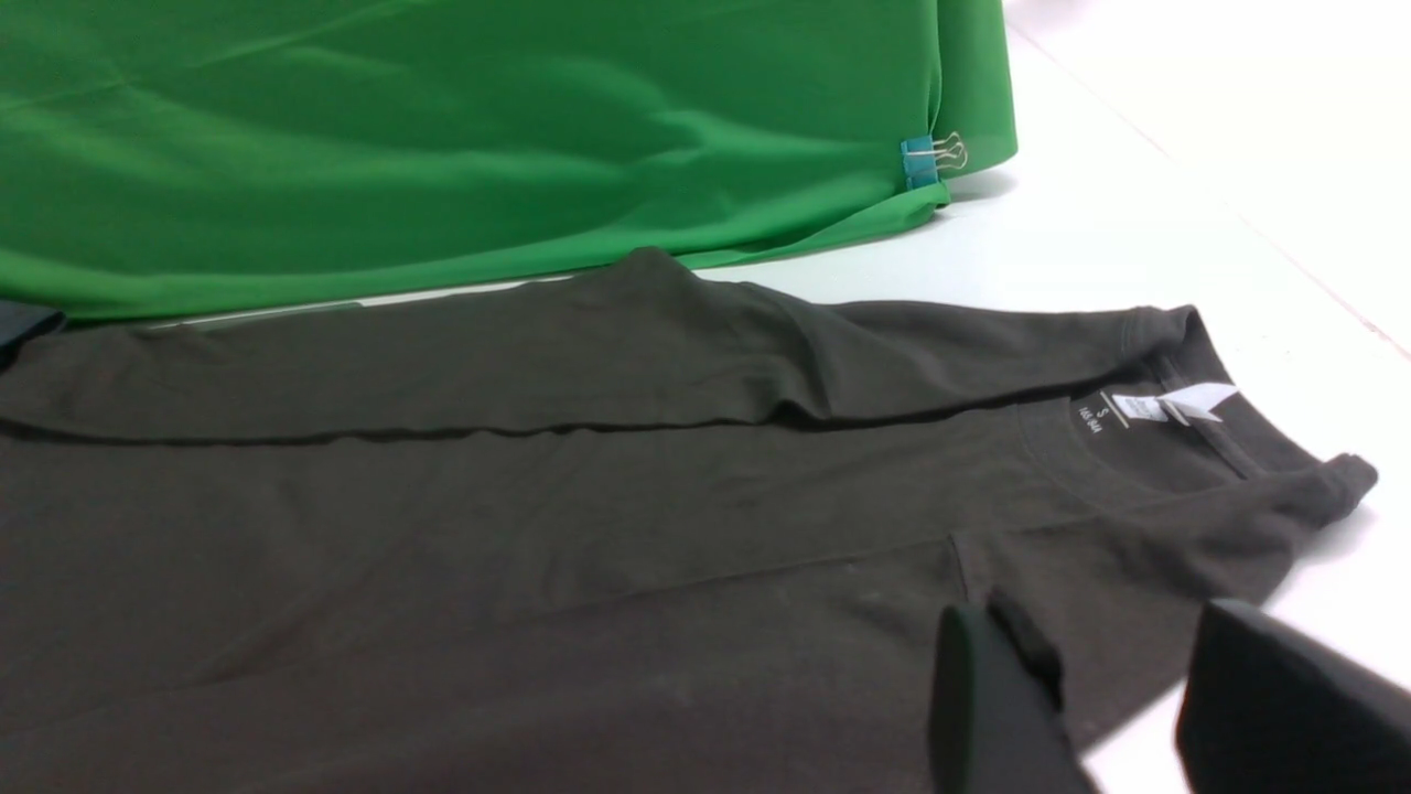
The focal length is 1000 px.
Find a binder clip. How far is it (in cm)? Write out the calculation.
Location: (933, 156)
Endpoints: (903, 165), (967, 152)
Size in pixels = sqrt((967 - 903)^2 + (165 - 152)^2) = 65 px
Physical size: about 4.4 cm
Depth = focal length * physical size / size in pixels = 1000 * 4.4 / 65 = 67.7 cm
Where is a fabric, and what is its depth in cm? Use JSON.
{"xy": [541, 536], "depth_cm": 40.5}
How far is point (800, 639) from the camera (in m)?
0.339
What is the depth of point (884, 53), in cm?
61.2
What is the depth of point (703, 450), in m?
0.440
